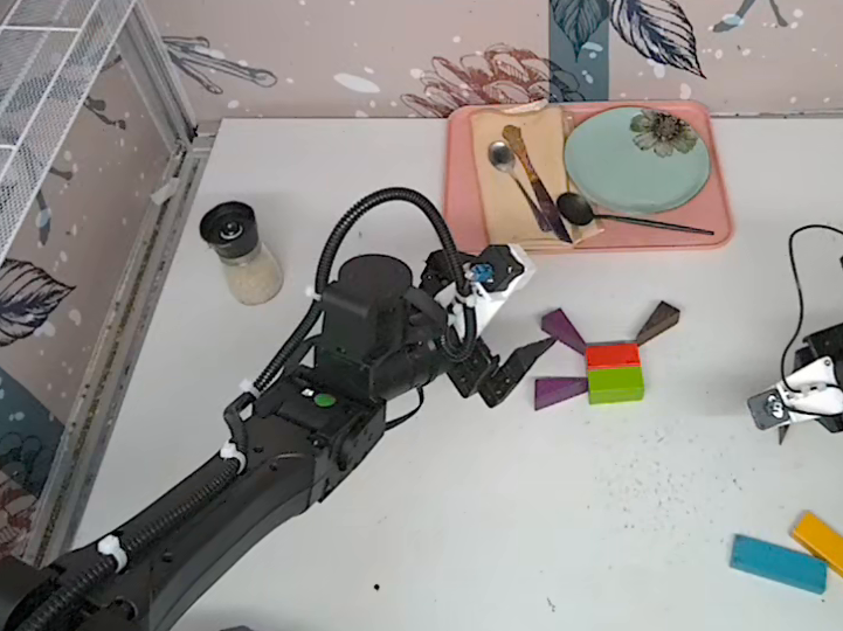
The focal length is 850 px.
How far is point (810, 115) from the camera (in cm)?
127.8
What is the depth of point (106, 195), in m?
1.167
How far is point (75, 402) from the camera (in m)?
1.006
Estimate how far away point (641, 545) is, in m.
0.854
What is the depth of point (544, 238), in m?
1.086
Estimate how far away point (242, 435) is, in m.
0.563
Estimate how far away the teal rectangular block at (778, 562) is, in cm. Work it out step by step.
Real size ≈ 9.3 cm
Edges: (731, 548), (824, 575)
Apparent size = √((824 - 731)² + (575 - 548)²) = 97 px
Depth = focal length · real size / apparent size = 850 · 9.3 / 97 = 81.5 cm
